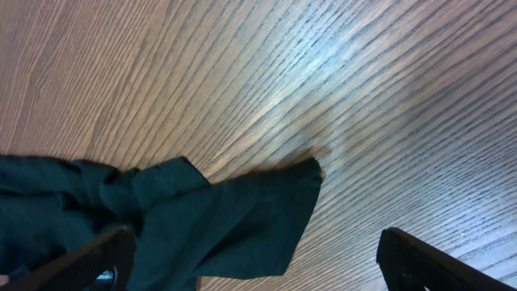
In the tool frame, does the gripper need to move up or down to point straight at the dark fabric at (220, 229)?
For pointing at the dark fabric at (220, 229), the required vertical shift in gripper coordinates is down.
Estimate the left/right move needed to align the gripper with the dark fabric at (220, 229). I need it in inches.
Compared with the fingertips, the dark fabric at (220, 229) sits off to the side by 1.3 inches to the left.
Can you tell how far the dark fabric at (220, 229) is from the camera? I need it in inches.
The camera depth at the dark fabric at (220, 229) is 9.0 inches.
